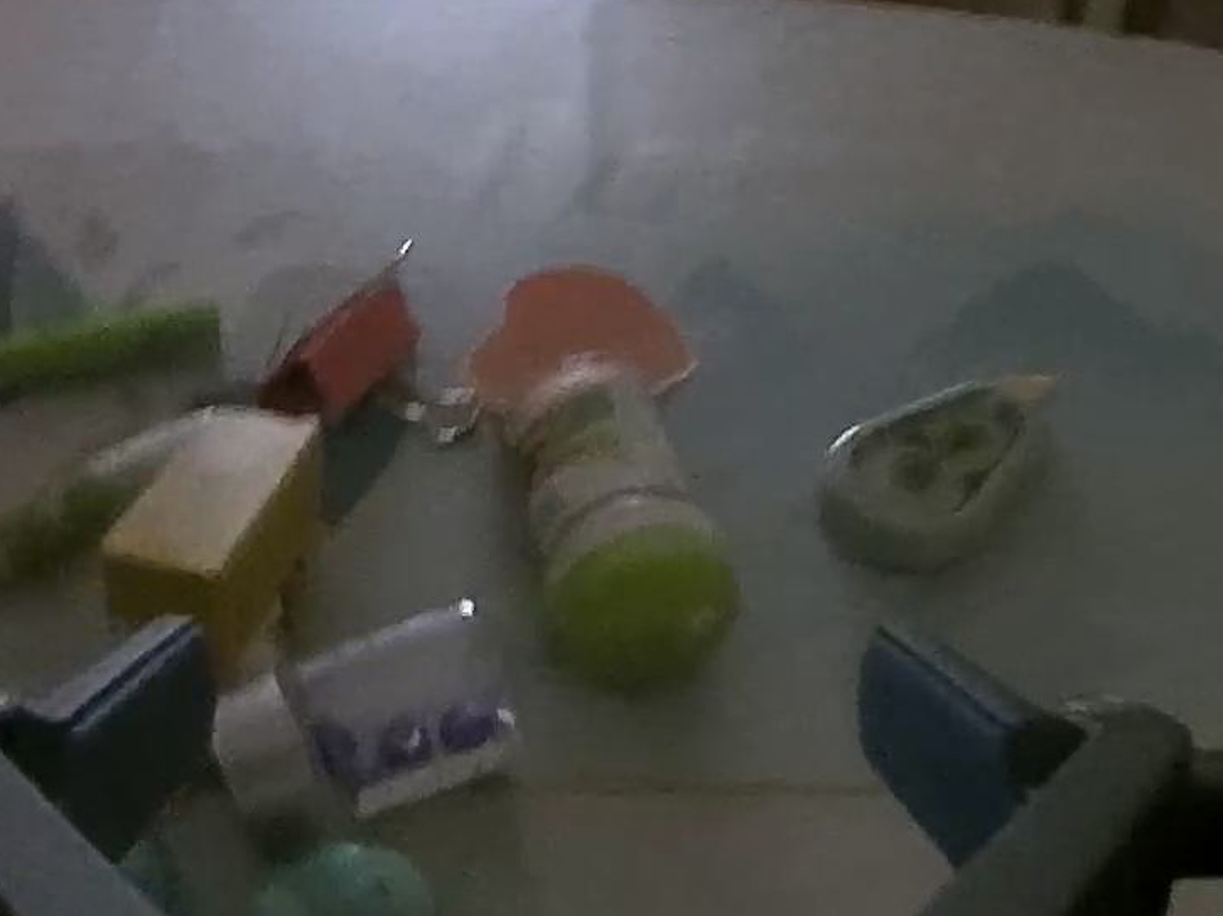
Figure out the length of the green-lidded jar at (640,591).
Options: 3.7 inches | 0.5 inches | 1.9 inches | 1.0 inches
Answer: 3.7 inches
In the real world, how wide is the green-lidded jar at (640,591)?
Options: 1.7 inches | 3.5 inches
Answer: 1.7 inches
What depth does the camera see the green-lidded jar at (640,591) at?
Options: 22.6 inches | 6.4 inches | 12.0 inches
Answer: 12.0 inches
